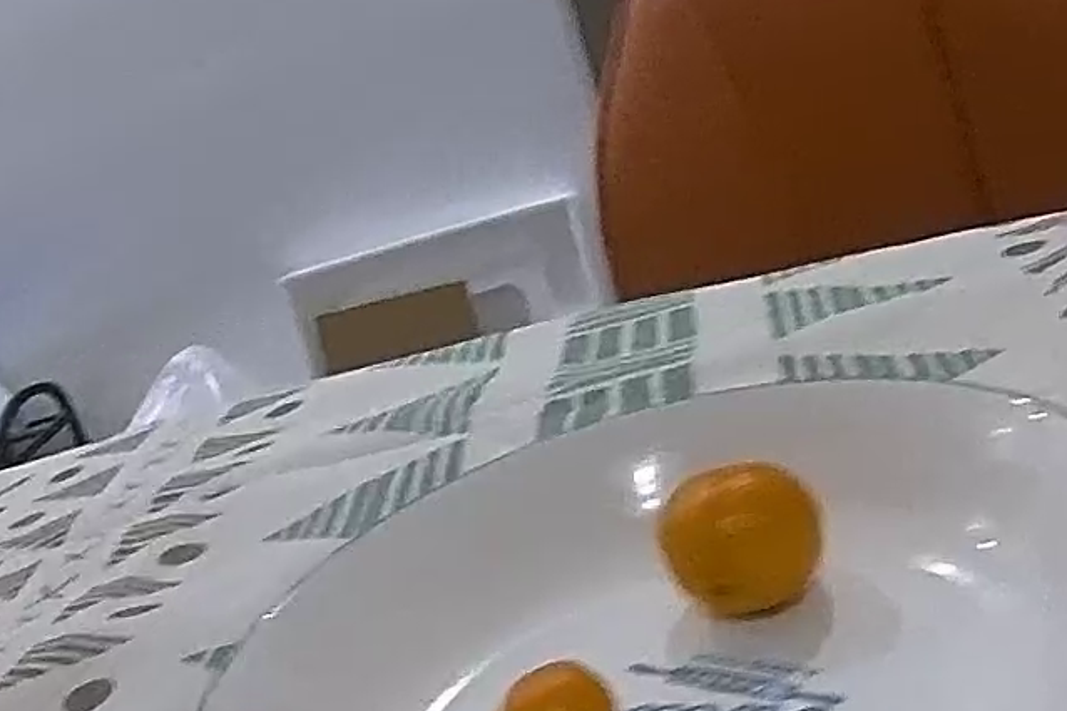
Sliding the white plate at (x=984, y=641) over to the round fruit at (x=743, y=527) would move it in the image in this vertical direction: up.
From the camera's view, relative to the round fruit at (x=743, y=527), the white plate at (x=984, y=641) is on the right.
